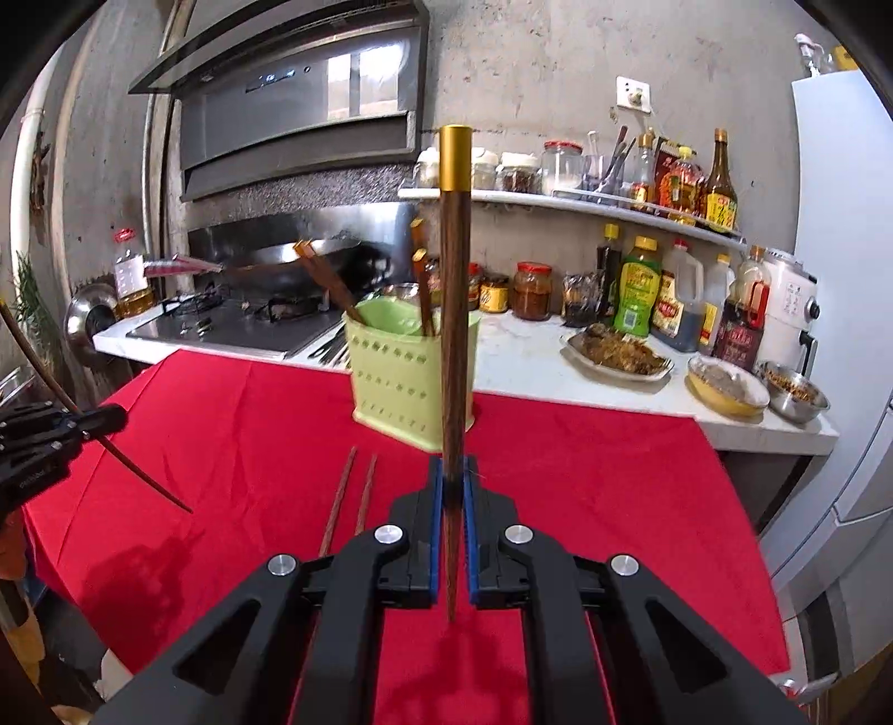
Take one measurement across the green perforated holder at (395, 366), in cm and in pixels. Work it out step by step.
Physical size ≈ 17.2 cm
Edge pixels: (392, 298), (394, 437)
Size in the image = √((394 − 392)² + (437 − 298)²) = 139 px
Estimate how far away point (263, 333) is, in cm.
64.9
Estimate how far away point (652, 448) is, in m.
0.377
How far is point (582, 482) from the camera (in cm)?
33.4
